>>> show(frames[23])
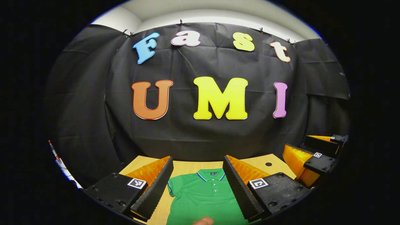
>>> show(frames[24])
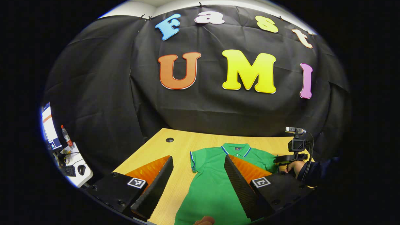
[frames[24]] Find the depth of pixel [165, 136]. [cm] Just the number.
67.7

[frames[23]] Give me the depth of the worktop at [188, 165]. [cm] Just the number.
59.4

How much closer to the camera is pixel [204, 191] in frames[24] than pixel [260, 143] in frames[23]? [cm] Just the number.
34.0

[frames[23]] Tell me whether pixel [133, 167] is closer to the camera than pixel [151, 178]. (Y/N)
N

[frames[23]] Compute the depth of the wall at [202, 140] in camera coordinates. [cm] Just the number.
64.7

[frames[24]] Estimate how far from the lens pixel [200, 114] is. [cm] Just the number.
70.0

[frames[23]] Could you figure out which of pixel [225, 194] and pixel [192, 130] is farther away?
pixel [192, 130]

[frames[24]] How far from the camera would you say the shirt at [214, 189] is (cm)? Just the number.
28.8

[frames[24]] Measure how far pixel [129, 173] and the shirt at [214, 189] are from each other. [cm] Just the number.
35.5

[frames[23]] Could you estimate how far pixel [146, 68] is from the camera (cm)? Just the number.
65.5

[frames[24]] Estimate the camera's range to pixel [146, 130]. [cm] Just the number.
85.8

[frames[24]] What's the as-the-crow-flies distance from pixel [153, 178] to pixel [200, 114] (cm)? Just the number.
62.6

